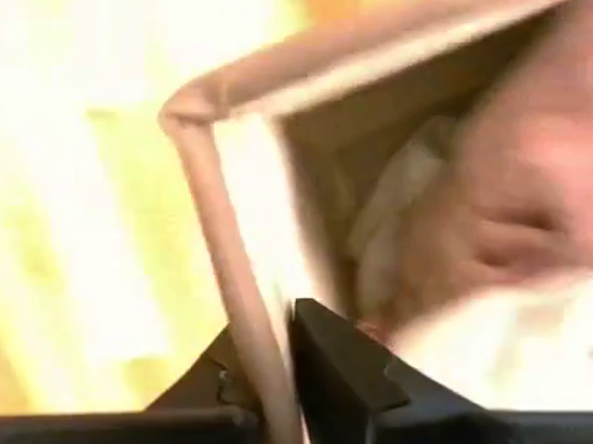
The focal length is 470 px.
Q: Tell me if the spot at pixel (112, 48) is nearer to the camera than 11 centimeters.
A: no
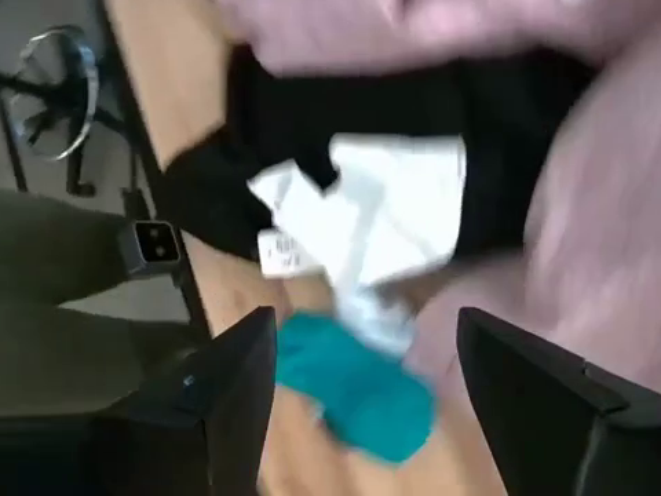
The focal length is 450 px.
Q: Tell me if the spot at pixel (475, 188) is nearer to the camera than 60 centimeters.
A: yes
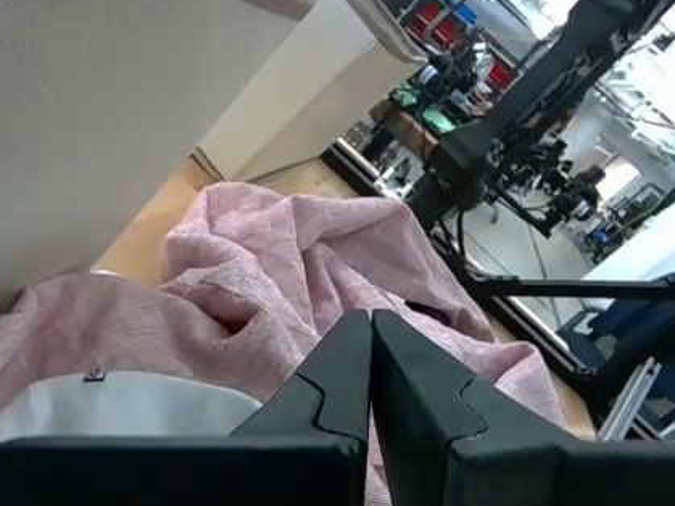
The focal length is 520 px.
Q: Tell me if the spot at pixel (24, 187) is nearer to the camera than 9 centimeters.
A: no
